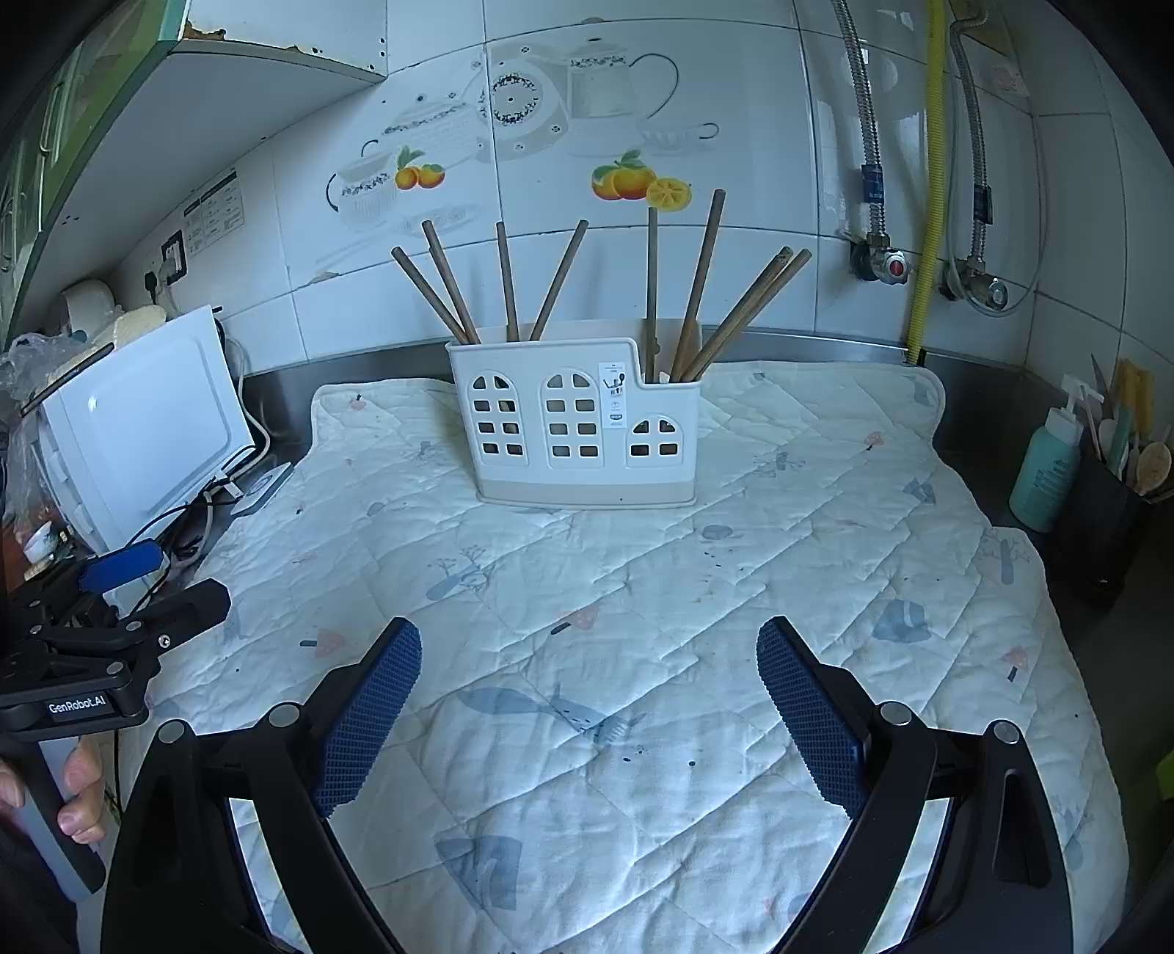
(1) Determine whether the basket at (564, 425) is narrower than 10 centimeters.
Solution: no
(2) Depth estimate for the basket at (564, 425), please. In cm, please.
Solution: 34.1 centimeters
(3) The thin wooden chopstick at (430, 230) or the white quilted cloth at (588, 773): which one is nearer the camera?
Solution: the white quilted cloth
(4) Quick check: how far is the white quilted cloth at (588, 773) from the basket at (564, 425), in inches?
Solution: 9.5 inches
